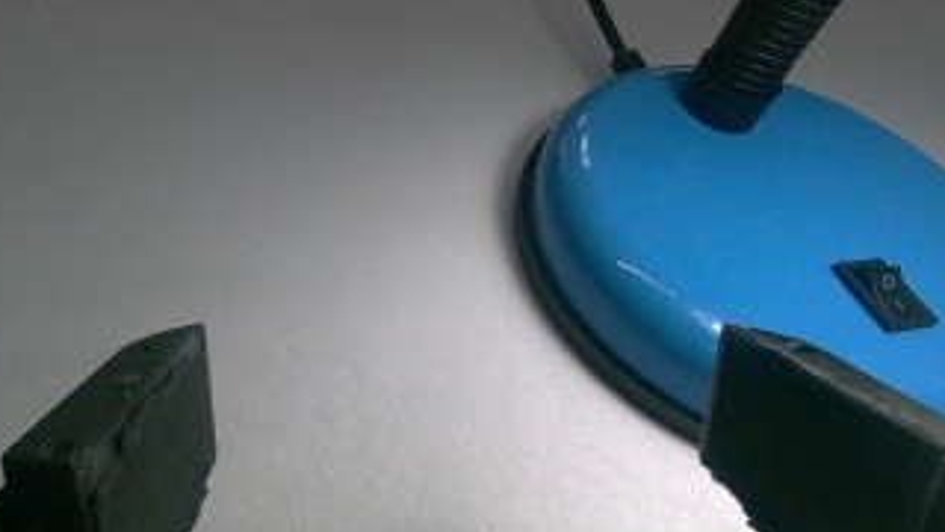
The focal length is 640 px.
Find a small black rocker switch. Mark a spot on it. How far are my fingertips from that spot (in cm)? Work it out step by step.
Where the fingertips would meet: at (450, 363), depth ≈ 11.2 cm
Small black rocker switch: at (884, 294), depth ≈ 15.0 cm
Ahead = object depth - fingertip depth = 15.0 - 11.2 = 3.8 cm
Right of the fingertips ≈ 10.6 cm
Down from the fingertips ≈ -1.6 cm
Straight-line distance = sqrt(ahead^2 + right^2 + down^2) = sqrt(3.8^2 + 10.6^2 + (-1.6)^2) = 11.4 cm
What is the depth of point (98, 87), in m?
0.20
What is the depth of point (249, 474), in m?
0.13
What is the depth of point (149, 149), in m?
0.18
